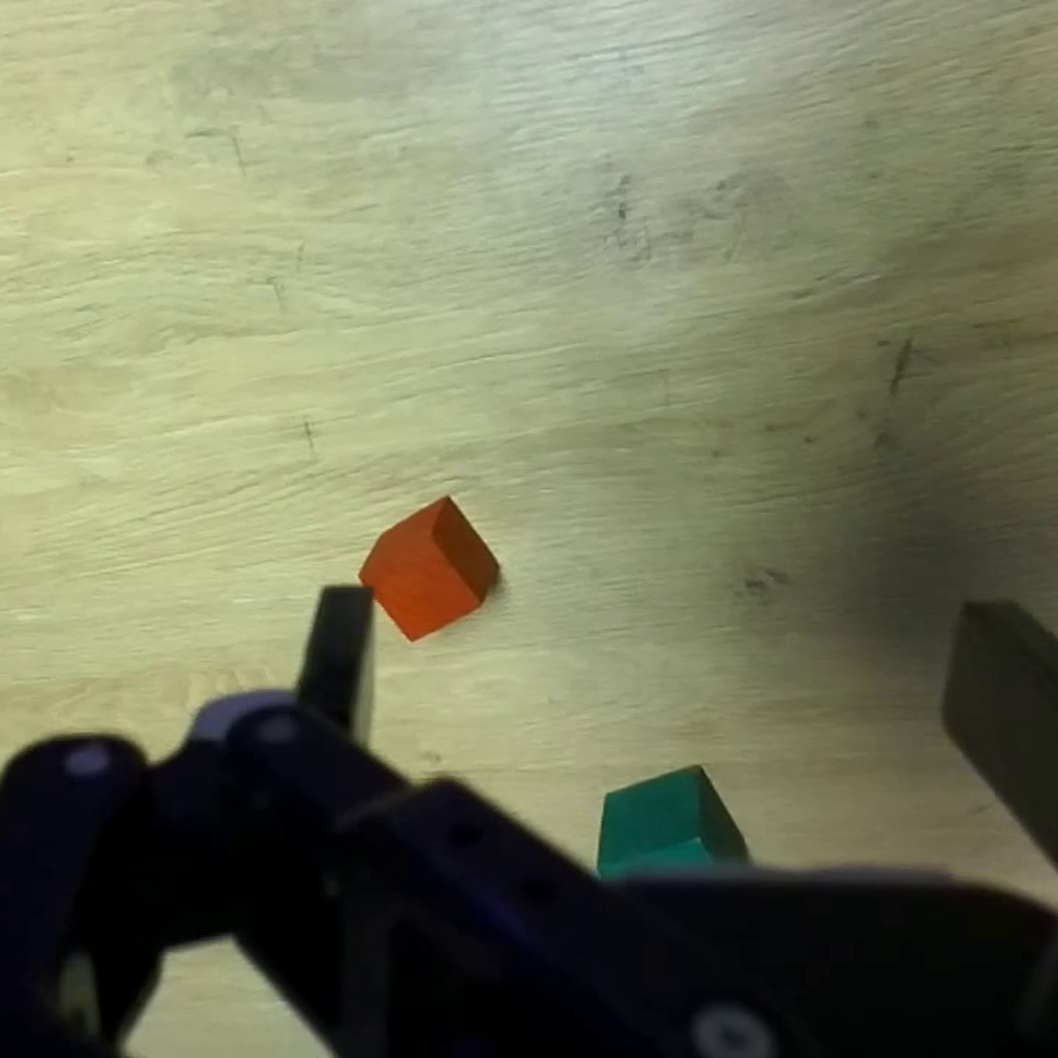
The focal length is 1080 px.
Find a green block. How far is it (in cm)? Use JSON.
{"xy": [670, 820], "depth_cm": 48.1}
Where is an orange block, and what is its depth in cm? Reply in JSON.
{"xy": [425, 570], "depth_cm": 44.3}
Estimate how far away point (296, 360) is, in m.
0.454
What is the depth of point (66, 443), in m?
0.494
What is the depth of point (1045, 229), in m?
0.375
